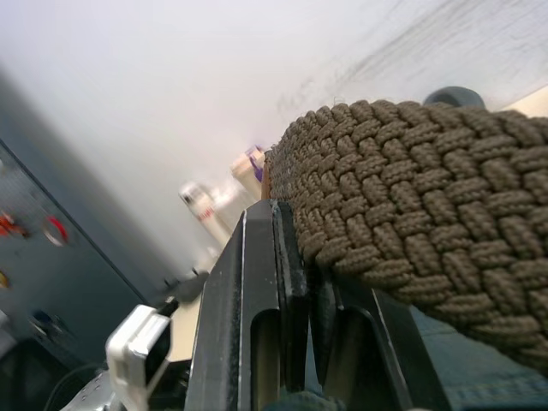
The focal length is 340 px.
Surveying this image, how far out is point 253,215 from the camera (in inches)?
3.03

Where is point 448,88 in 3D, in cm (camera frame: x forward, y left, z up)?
(58.9, -31.0, 20.1)

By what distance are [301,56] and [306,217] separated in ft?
2.236

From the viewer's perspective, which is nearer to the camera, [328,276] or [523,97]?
[328,276]

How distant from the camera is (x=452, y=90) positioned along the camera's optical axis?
57.3 centimetres

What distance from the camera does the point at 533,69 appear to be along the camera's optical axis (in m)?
0.535

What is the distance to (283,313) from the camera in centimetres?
6.0

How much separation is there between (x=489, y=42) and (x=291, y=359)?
662mm

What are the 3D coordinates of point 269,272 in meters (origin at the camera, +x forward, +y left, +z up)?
(0.063, 0.001, -0.013)

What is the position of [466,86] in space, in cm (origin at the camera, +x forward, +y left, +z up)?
(58.2, -33.8, 20.3)

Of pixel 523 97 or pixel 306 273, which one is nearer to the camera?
pixel 306 273

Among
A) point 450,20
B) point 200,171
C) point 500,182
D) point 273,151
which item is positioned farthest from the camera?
point 200,171

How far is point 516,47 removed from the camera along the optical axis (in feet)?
1.745

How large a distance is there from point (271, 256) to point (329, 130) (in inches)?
1.11

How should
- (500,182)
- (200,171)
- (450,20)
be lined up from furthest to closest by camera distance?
(200,171) → (450,20) → (500,182)

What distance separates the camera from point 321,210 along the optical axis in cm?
6.6

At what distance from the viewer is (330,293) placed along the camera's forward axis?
6.2 centimetres

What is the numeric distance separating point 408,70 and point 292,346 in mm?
656

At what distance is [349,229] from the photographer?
0.061m

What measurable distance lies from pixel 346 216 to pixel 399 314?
20 millimetres

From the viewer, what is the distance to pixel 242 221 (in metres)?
0.077

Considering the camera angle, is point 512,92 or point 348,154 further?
point 512,92
